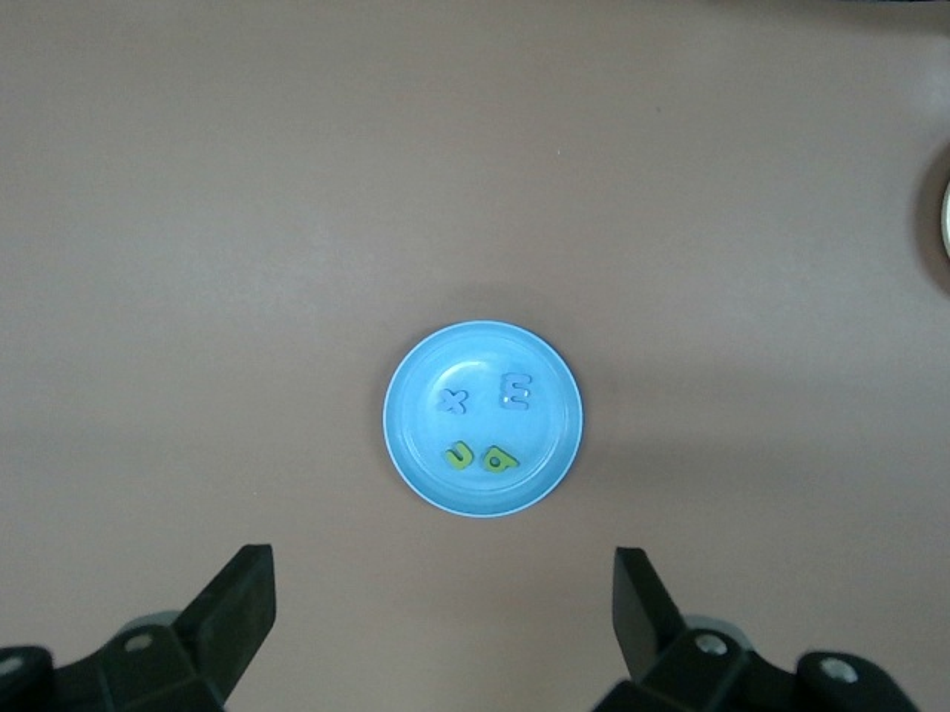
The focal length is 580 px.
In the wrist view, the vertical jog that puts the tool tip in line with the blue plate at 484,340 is 5 centimeters up.
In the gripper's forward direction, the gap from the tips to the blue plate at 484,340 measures 43 centimeters.
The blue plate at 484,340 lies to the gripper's right.
